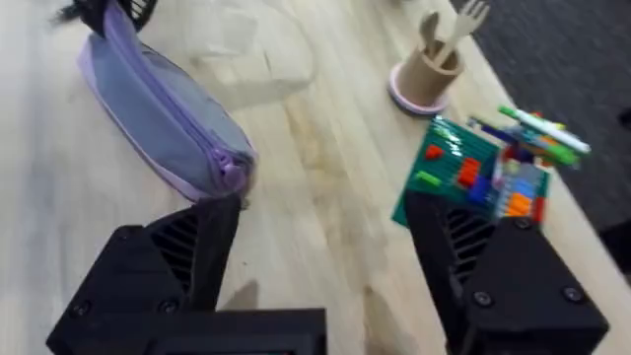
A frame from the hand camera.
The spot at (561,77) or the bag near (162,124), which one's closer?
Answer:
the bag near (162,124)
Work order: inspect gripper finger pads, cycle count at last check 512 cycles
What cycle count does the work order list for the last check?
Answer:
512 cycles
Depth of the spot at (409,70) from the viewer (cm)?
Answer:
42.1 cm
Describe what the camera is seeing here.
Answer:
Black gripper fingers are over a light wood table with a grey and purple zip pouch, a cup of wooden utensils, and a green baseplate with colorful bricks and pens.
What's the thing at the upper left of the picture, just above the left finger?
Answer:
It's a grey zippered pouch with purple trim.
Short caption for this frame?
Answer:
Gripper above a cluttered wooden tabletop
